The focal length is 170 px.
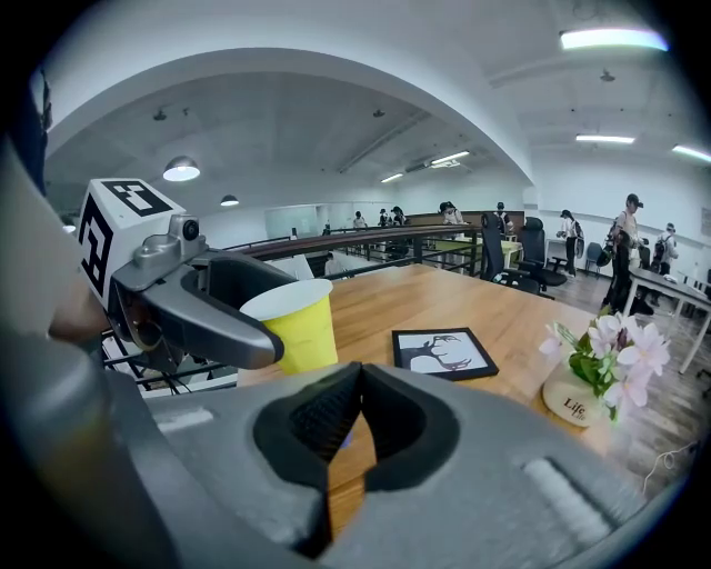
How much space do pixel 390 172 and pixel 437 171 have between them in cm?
175.3

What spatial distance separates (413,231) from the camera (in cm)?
117.5

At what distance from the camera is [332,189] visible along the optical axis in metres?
5.42

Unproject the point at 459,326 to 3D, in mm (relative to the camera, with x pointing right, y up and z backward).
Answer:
(278, -128, -419)

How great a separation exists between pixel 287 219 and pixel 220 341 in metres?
5.86

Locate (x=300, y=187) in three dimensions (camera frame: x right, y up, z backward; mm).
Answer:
(-1928, 3048, -4952)

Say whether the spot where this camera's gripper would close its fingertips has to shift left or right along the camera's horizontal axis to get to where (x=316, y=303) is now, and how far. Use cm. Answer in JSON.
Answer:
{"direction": "left", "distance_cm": 2.2}

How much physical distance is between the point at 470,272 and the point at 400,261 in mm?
1474

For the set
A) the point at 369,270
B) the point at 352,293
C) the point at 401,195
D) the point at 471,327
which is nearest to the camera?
the point at 471,327

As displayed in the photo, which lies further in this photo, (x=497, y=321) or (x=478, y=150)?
(x=478, y=150)

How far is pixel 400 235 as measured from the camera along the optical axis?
1.12 m

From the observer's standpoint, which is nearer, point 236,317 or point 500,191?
point 236,317

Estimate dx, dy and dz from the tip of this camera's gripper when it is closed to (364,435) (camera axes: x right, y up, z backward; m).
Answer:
(0.015, -0.172, -0.086)

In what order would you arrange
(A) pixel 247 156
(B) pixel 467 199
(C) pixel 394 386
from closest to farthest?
(C) pixel 394 386 → (A) pixel 247 156 → (B) pixel 467 199

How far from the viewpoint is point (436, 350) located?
0.34m

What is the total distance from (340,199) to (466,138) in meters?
4.30

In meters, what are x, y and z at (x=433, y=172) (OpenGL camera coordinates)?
(2.652, 3.822, -5.115)

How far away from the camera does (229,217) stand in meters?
4.23

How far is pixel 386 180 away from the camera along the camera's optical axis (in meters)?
5.96

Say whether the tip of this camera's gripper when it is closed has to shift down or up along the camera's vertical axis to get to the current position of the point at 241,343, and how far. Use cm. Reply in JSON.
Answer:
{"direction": "up", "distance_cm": 1.8}

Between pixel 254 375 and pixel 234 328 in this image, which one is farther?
pixel 254 375

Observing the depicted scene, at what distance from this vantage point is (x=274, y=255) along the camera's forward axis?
31.14 inches

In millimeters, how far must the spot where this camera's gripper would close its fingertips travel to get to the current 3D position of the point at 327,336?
27

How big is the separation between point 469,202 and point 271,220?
632.9 centimetres

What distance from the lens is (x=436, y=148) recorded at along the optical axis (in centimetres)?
394.9

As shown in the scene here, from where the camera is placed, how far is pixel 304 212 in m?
5.27

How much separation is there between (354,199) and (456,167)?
144.66 inches
